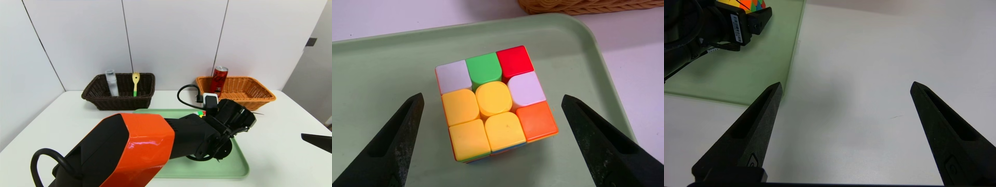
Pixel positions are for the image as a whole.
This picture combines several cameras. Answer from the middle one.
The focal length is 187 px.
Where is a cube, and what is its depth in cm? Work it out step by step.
Pixel: (493, 104)
Edges: (478, 103), (510, 93)
Span in pixels = sqrt((510 - 478)^2 + (103 - 93)^2) = 34 px
Actual span ≈ 1.9 cm
Distance = focal length * actual span / span in pixels = 187 * 1.9 / 34 = 10.5 cm
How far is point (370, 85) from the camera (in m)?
0.17
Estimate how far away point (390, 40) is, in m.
0.17
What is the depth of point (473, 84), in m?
0.11
